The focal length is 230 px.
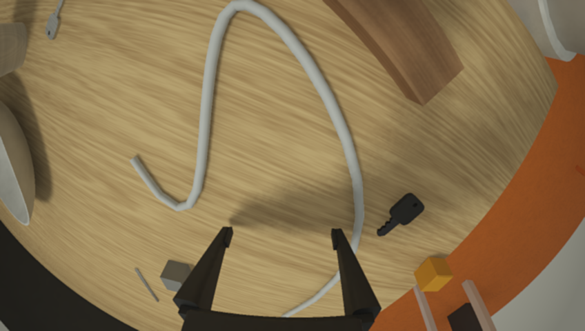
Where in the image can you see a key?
(402, 213)

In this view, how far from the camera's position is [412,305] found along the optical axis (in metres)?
1.548

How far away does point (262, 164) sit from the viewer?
136 mm

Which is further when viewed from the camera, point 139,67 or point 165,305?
point 165,305

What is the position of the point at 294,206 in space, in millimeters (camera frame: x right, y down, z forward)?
(1, 28, 150)

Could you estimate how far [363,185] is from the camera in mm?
142

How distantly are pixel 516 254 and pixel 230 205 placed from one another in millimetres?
2673

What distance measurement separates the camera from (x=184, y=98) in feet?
0.385

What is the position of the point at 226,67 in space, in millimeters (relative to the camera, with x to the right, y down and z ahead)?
(-35, -52, 109)

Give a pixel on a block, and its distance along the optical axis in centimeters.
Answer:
(174, 274), 17.5 centimeters

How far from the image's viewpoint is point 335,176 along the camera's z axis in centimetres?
13.9

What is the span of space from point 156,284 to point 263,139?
0.239 metres

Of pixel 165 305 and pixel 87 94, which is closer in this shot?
pixel 87 94

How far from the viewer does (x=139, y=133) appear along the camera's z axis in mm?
128

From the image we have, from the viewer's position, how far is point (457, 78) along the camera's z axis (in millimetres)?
105

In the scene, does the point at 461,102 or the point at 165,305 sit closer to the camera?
the point at 461,102

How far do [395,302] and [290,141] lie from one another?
196.2 centimetres

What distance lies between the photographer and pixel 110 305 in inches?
11.94

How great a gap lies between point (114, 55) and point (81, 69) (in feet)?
0.130
